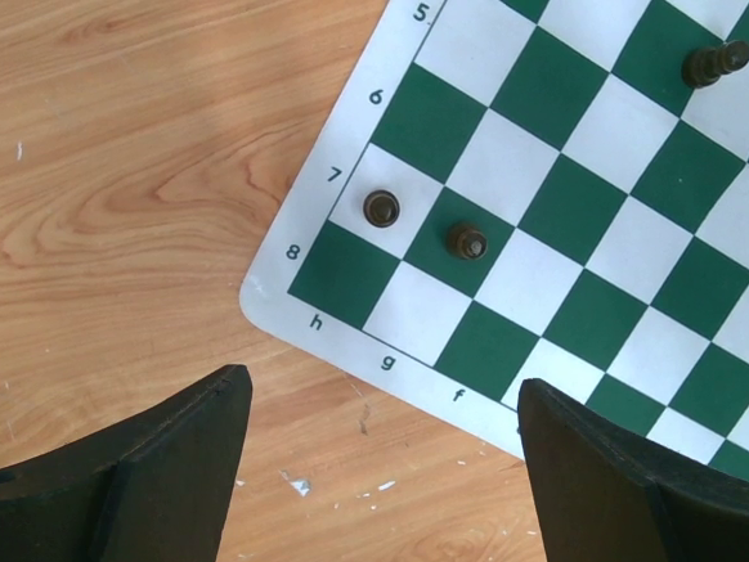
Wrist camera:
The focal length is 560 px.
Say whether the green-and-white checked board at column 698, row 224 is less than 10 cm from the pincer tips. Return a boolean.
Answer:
false
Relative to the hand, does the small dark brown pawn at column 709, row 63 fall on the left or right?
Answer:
right
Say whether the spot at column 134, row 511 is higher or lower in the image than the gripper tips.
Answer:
lower
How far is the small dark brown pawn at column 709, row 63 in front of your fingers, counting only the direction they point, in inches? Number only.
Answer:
5.5
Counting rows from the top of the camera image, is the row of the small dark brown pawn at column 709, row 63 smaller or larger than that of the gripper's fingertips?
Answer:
smaller
